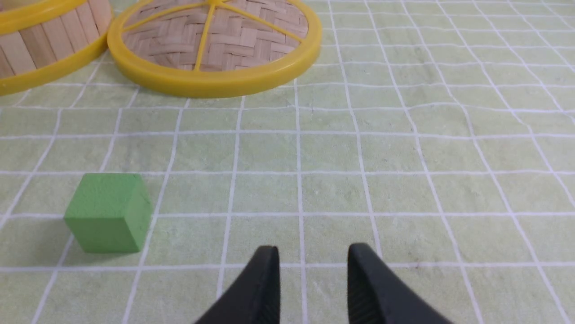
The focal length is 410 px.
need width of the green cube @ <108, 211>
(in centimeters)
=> 5.0 cm.
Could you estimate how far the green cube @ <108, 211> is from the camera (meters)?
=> 0.227 m.
